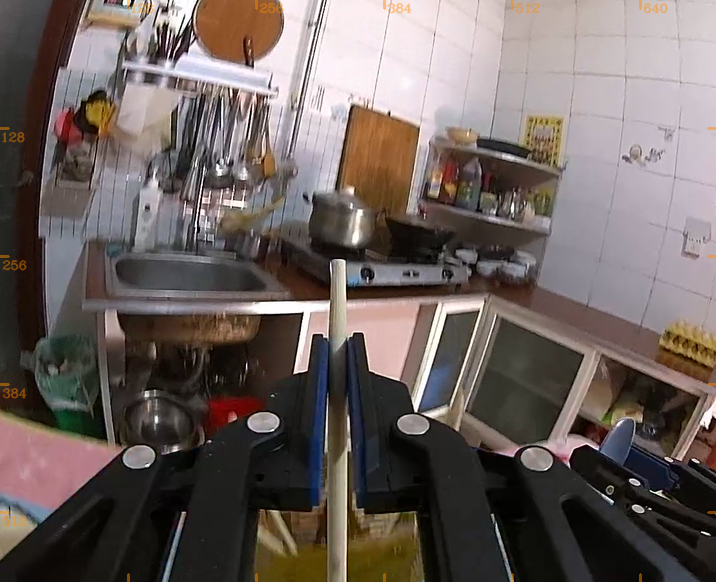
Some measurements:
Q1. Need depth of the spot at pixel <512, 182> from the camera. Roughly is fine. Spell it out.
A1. two hundred four centimetres

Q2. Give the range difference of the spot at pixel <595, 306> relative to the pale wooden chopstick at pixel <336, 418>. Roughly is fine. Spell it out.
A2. one hundred seventy centimetres

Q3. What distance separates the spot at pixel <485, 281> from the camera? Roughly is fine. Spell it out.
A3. one hundred ninety-one centimetres

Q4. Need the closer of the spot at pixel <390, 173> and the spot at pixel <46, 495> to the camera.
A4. the spot at pixel <46, 495>

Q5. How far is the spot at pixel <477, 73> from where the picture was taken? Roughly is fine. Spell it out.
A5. two hundred six centimetres

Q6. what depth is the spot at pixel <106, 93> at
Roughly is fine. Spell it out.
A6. ninety-eight centimetres

